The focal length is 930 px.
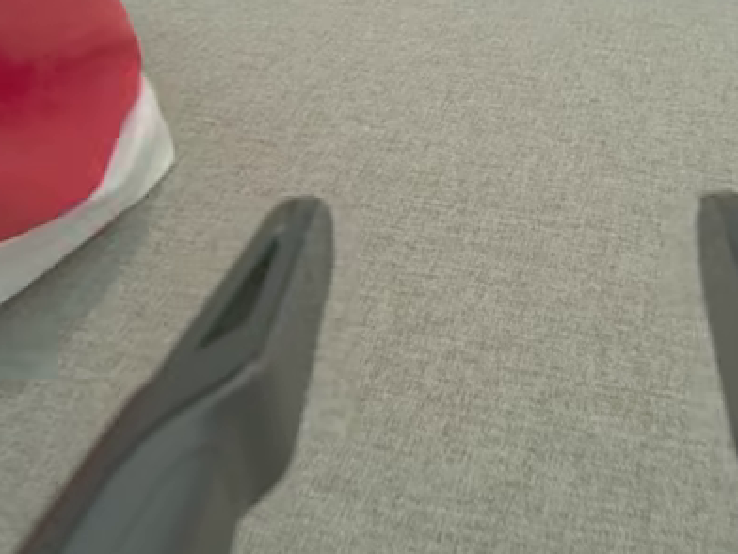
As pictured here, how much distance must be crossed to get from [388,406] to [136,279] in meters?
0.08

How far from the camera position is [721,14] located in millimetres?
318

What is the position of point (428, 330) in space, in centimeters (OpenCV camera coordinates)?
(1.4, 1.2, 22.0)

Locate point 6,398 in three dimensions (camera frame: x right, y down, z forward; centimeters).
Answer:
(-8.1, 2.6, 22.7)

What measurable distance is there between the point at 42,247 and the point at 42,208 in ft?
0.04

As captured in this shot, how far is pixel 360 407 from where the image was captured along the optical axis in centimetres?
20.8

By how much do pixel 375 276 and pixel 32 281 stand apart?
0.293 ft

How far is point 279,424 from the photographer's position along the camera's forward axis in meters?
0.09

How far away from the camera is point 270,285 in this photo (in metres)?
0.09

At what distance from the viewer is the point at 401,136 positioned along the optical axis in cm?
27.8

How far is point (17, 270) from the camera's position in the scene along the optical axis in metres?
0.24

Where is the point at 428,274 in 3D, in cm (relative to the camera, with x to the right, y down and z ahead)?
(1.5, -0.1, 23.3)

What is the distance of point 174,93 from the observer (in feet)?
1.02

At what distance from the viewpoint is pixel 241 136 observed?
11.32 inches

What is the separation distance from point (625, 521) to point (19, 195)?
0.498 ft

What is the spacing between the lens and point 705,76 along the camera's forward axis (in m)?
0.28

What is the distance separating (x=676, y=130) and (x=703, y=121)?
0.42 inches
